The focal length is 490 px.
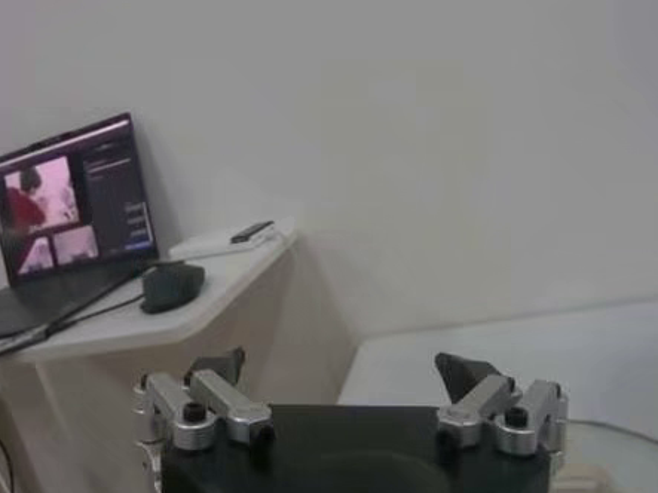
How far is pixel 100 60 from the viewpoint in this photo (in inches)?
31.04

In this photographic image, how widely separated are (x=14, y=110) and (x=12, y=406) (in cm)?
66.7

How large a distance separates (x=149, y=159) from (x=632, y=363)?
0.753 meters

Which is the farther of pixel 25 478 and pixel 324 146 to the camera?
pixel 25 478

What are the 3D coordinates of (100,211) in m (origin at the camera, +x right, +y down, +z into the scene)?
(-0.396, -0.060, 0.836)

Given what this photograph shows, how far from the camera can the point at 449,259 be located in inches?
28.76

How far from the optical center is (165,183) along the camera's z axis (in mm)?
826

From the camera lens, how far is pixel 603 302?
0.684 metres

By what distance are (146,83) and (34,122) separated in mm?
247

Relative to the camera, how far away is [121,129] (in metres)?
0.798

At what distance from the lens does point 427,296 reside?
0.757 metres

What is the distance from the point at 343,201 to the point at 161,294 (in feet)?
1.066

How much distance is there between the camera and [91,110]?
2.695 feet

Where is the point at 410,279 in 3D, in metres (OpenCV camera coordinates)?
(0.126, 0.051, 0.757)

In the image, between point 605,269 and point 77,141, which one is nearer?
point 605,269

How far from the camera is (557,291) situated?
0.700m

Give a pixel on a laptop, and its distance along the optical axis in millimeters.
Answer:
[67, 202], 851 millimeters

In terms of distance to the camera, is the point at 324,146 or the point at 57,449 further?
the point at 57,449
